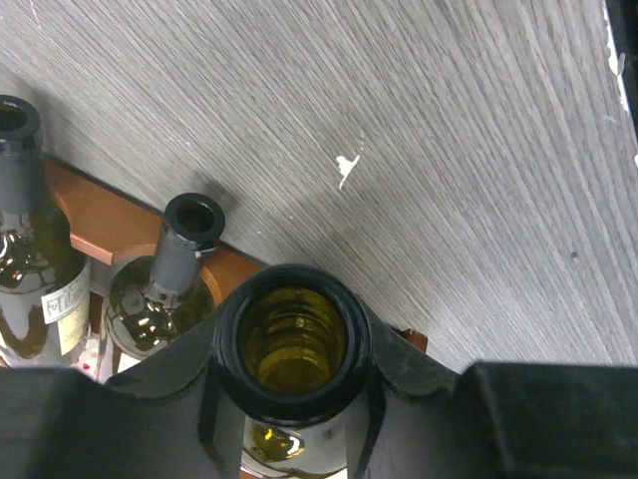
**Question:** If the scuffed black strip near (634, 59) were nudged slightly rightward in the image, would it get farther sideways from the olive-green wine bottle near (26, 269)?
**Answer:** yes

**Question:** Cropping in from just one edge, from which edge, bottom or top, would the olive-green wine bottle near (26, 269) survive longer than the scuffed black strip near (634, 59)?
**Answer:** top

**Question:** If y increases upward from the bottom of the image, is the y of the scuffed black strip near (634, 59) minus the y of the olive-green wine bottle near (26, 269) negative or positive?
**Answer:** positive

**Question:** Told to pick the object farther right in the photo, which should the robot choose: the olive-green wine bottle near (26, 269) or the scuffed black strip near (634, 59)?
**Answer:** the scuffed black strip

**Question:** A robot ignoring depth compares the image sizes of the scuffed black strip near (634, 59) and the olive-green wine bottle near (26, 269). Would it underestimate or overestimate the true size of the olive-green wine bottle near (26, 269) relative to the scuffed black strip near (634, 59)?
**Answer:** underestimate

